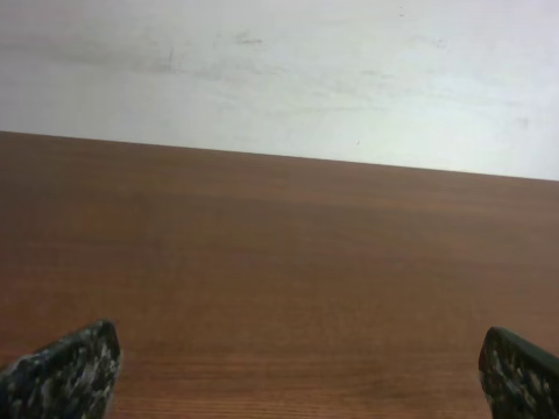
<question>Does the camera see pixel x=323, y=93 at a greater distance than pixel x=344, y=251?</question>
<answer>Yes</answer>
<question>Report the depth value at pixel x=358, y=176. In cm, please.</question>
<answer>58.3 cm</answer>
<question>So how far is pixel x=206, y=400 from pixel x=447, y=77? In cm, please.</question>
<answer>53.6 cm</answer>
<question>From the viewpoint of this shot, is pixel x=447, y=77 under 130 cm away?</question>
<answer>Yes</answer>
